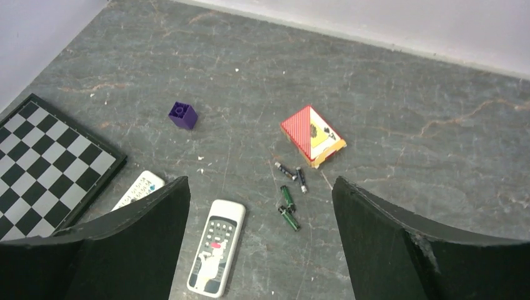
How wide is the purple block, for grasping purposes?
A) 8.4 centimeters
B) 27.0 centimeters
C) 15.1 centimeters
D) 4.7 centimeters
D) 4.7 centimeters
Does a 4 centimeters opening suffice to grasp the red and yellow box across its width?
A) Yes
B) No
B) No
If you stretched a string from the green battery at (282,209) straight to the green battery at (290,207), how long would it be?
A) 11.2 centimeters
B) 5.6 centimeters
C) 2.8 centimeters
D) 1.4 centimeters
D) 1.4 centimeters
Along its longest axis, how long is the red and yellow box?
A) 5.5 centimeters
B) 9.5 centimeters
B) 9.5 centimeters
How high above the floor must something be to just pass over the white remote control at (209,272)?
1.8 centimeters
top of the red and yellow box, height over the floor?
2.2 centimeters
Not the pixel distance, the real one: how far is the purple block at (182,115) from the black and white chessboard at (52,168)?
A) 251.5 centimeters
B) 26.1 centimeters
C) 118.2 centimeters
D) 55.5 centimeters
B) 26.1 centimeters
